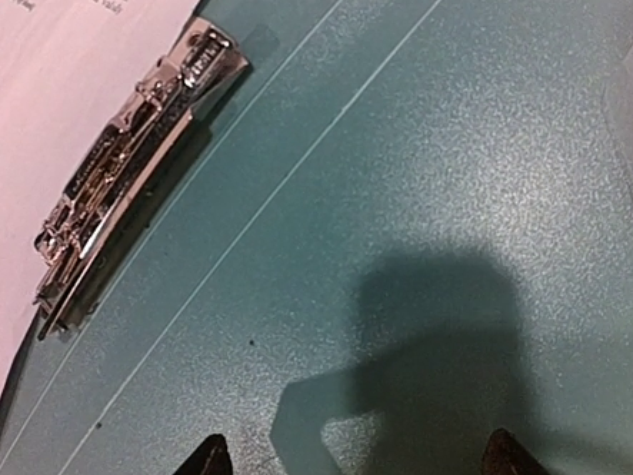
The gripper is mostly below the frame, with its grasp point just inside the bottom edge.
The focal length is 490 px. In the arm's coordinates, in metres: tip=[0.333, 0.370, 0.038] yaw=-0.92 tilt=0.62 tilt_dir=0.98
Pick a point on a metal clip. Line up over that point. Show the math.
Metal clip: at (96, 222)
Spot straight below the gripper: (365, 445)
Gap right in the image ≈ -0.068 m
Gap up in the image ≈ 0.053 m
Image right, in the arm's axes = (cos(yaw), sin(yaw)) = (cos(-0.92), sin(-0.92)) = (0.606, -0.796)
Image up, in the arm's axes = (-sin(yaw), cos(yaw)) = (0.796, 0.606)
Move = gap right × image right + gap up × image up = -0.068 × (0.606, -0.796) + 0.053 × (0.796, 0.606) = (0.001, 0.086) m
Target = tip + move = (0.333, 0.370) + (0.001, 0.086) = (0.334, 0.456) m
Length of the move = √(0.001² + 0.086²) = 0.086 m
Already lined up (within 0.02 m)? 0.086 ≥ 0.02, so no
